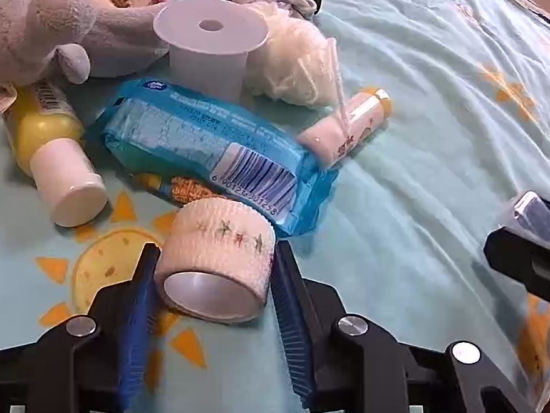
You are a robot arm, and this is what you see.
- To set a cup at the far left of the pair in the image, next to which object should it go, the tube or the grey plush toy?
A. the grey plush toy
B. the tube
- A
- If a sheet were pulled sideways across the picture so it covered the tube before the blue wipes pack, which side would it come from, right or left?
A. left
B. right
- B
- A person faces the camera. To push the blue wipes pack toward the grey plush toy, which way should they slide it, their right or left?
A. right
B. left
- A
- If a push sent the yellow bottle at column 55, row 148 sliding away from the white spool, which direction would it head from the camera's viewpoint, right or left?
A. right
B. left
- B
- With a barrier placed midway between the yellow bottle at column 55, row 148 and the white spool, which side of it in the image, right or left, would the arm reach to grab the white spool?
A. right
B. left
- A
- Assuming identical actual sizes, which would cover fewer pixels: the white tape roll or the white spool?
A. the white tape roll
B. the white spool
- B
